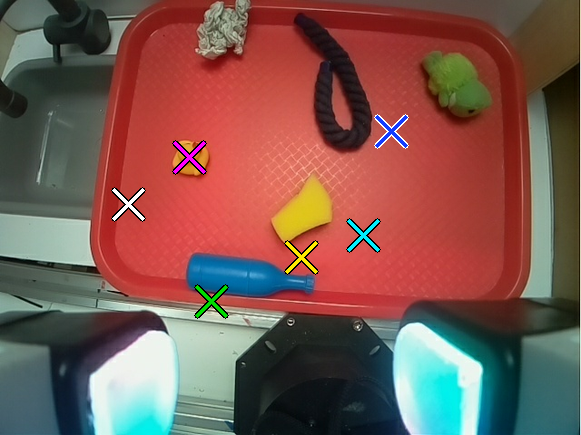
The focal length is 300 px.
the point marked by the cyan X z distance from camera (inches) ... 11.0
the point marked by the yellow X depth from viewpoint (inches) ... 11.0
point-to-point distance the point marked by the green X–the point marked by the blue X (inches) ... 9.2
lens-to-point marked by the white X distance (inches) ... 11.5
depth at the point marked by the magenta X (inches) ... 11.0
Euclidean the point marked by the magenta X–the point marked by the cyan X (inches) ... 7.0
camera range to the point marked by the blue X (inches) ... 11.4
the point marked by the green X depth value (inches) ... 10.4
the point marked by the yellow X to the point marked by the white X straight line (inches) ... 7.0
